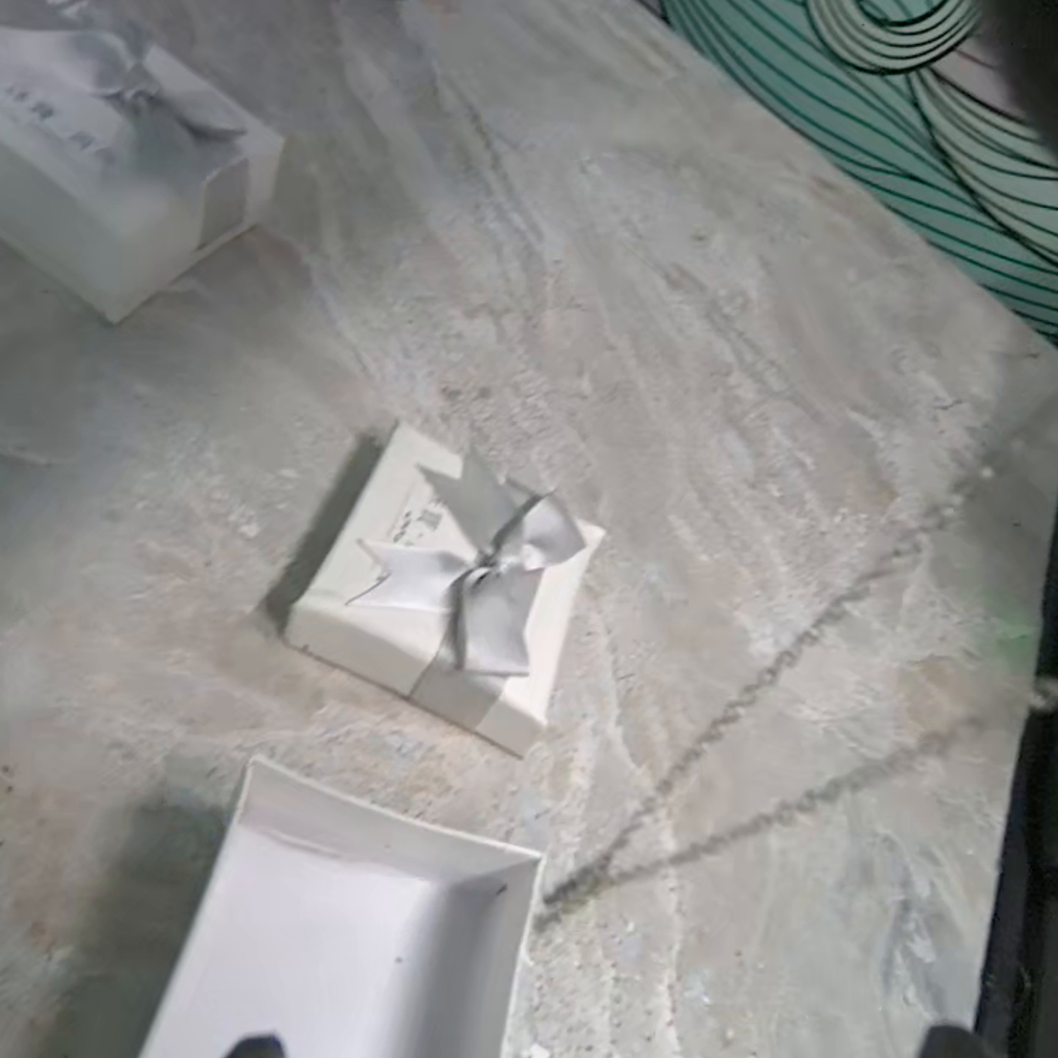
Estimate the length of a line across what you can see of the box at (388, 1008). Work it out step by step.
Actual size ≈ 7.5 cm
Edges: (179, 960), (506, 1036)
Apparent size = √((506 − 179)² + (1036 − 960)²) = 336 px
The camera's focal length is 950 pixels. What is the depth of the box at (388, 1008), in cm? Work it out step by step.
Distance from the camera = focal length × actual size ÷ apparent size = 950 × 7.5 ÷ 336 = 21.2 cm
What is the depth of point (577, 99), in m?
0.478
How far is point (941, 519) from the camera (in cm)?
42.5
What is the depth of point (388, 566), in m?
0.264
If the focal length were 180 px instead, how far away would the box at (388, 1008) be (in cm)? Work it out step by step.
Distance from the camera = focal length × actual size ÷ apparent size = 180 × 7.5 ÷ 336 = 4.0 cm
